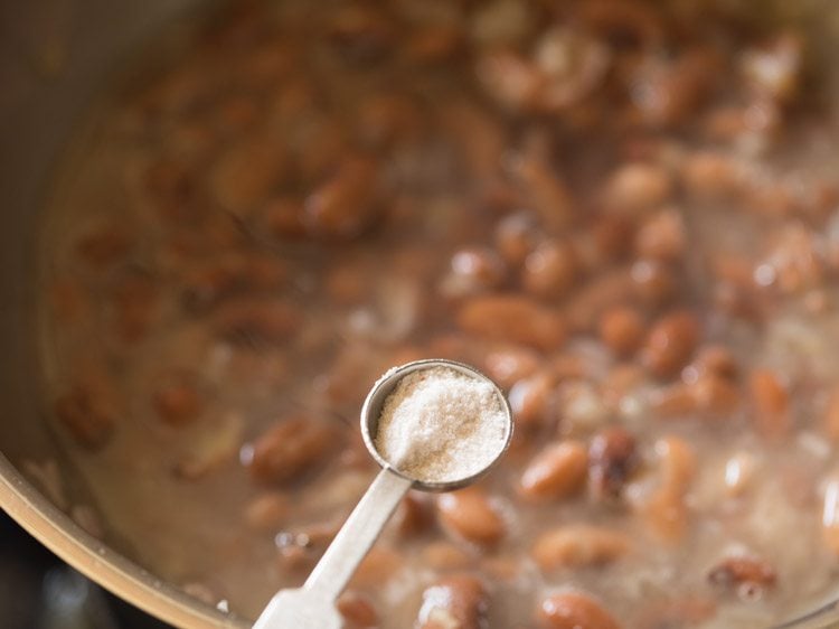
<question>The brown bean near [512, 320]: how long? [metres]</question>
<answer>About 0.017 m</answer>
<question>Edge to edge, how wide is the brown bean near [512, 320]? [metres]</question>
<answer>About 0.007 m</answer>
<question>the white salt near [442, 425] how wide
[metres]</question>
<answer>About 0.017 m</answer>
